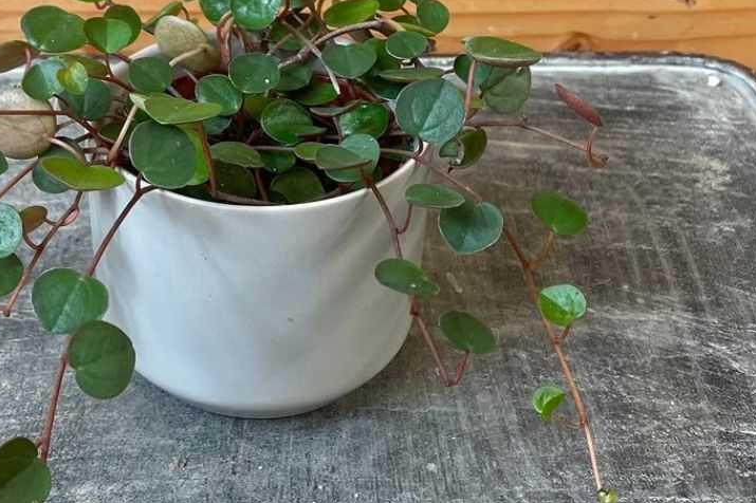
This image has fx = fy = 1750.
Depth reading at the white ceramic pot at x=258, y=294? It's roughly 585 millimeters from the lens.
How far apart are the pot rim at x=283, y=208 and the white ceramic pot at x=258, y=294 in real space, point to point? About 33 millimeters, straight-line.
